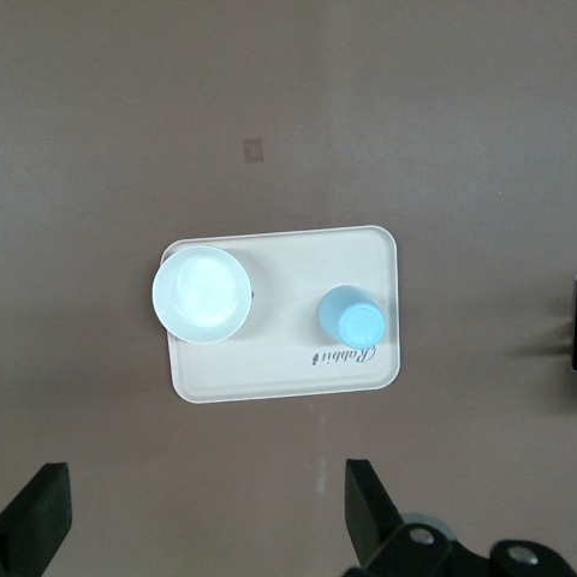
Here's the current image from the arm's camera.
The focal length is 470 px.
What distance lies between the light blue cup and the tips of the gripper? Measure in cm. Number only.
39.2
